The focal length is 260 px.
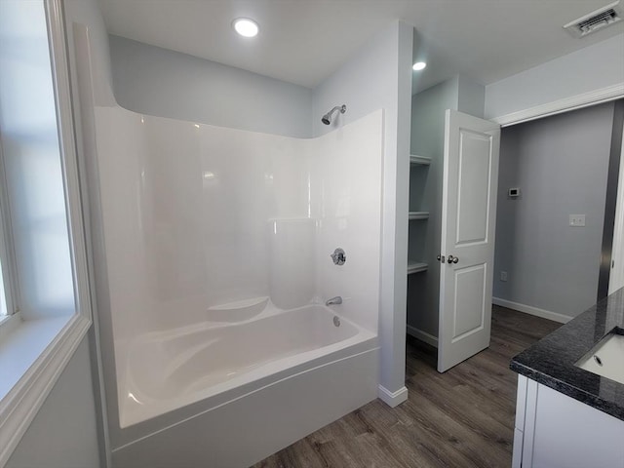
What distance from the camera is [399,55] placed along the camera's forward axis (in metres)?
1.54

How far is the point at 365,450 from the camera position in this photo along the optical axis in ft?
4.53

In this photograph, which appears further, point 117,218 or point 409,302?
point 409,302

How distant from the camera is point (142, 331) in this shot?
67.2 inches

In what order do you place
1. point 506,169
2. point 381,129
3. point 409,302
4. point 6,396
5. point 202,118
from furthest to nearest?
point 506,169
point 409,302
point 202,118
point 381,129
point 6,396

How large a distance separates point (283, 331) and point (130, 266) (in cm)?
123

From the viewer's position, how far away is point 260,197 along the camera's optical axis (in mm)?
2189

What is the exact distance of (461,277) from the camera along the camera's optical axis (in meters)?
2.04

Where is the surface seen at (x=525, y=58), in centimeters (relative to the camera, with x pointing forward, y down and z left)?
(192, -132, -160)

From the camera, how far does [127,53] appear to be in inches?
67.4

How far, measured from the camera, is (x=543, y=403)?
658 mm

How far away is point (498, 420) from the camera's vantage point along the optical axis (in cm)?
157

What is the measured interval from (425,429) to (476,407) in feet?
1.43

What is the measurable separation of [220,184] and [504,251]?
137 inches

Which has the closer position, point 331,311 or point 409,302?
point 331,311

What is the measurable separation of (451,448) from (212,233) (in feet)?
6.66

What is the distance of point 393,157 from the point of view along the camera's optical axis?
1.59m

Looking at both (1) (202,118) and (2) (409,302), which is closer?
(1) (202,118)

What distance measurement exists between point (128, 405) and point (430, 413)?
169 centimetres

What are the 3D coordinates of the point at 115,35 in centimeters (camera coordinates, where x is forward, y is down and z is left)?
(167, -130, 128)

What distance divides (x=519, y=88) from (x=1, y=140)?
3.09m

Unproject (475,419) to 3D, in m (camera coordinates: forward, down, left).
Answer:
(1.58, 1.15, -1.01)

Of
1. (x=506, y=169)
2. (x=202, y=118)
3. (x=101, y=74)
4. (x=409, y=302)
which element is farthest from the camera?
(x=506, y=169)
